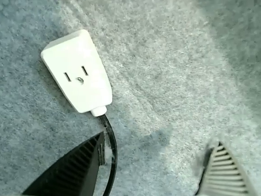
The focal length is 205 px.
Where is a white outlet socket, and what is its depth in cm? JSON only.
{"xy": [77, 73], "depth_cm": 13.0}
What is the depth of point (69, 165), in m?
0.100
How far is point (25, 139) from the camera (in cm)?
17.3
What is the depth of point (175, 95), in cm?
15.4
